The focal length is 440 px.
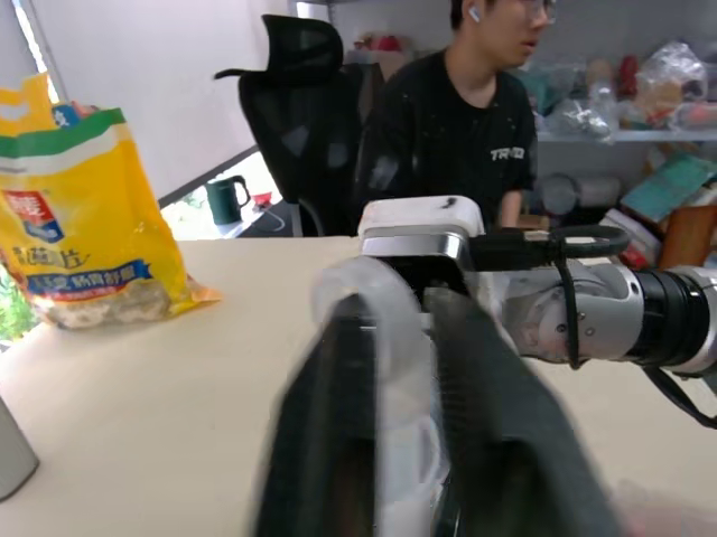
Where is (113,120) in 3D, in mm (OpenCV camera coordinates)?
(-248, -156, 444)

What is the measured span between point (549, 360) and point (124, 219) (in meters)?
0.433

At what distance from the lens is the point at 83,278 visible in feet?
1.527

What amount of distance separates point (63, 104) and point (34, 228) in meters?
0.127

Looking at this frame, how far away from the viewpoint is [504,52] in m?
0.857

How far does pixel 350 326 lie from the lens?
0.273ft

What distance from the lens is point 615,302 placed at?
23.8cm

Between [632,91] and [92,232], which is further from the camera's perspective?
[632,91]

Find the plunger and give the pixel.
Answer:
[406,386]

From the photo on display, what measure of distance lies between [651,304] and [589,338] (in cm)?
4.1

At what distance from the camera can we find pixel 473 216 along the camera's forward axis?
0.158 m

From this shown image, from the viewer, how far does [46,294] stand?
1.572 ft

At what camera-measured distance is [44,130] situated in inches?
16.13

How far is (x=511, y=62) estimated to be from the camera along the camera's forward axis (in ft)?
2.844

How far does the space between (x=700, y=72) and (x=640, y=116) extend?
0.175 metres

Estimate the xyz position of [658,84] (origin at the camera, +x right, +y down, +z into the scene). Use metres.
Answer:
(0.866, -0.544, 1.247)

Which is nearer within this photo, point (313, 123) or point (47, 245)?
point (47, 245)

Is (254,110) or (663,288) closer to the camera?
(663,288)
